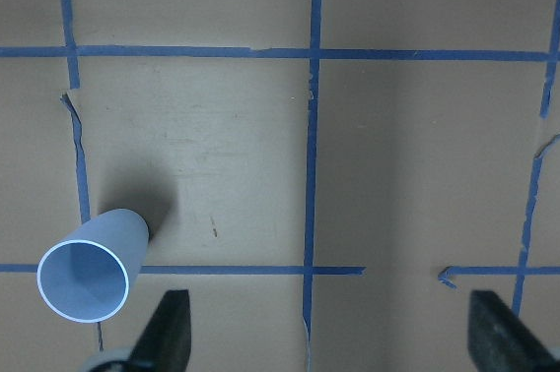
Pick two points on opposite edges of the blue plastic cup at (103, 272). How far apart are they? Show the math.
Physical span ≈ 7.8 cm
Edge pixels: (73, 232), (124, 301)
Span in pixels = √((124 − 73)² + (301 − 232)²) = 86 px
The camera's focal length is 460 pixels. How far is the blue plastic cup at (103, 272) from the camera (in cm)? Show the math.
Depth = focal length × physical span ÷ span in pixels = 460 × 7.8 ÷ 86 = 41.7 cm
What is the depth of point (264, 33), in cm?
45.2
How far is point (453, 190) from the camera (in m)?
0.492
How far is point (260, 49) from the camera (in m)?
0.456
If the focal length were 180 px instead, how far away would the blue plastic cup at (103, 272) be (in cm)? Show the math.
Depth = focal length × physical span ÷ span in pixels = 180 × 7.8 ÷ 86 = 16.3 cm
